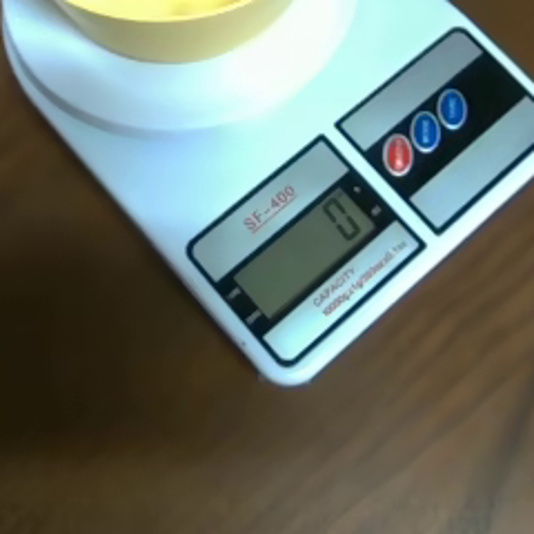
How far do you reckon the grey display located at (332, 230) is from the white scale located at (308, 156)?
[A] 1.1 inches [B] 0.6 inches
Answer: A
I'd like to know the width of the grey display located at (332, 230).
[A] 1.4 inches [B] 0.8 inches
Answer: B
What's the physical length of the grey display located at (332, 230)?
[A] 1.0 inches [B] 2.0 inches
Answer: B
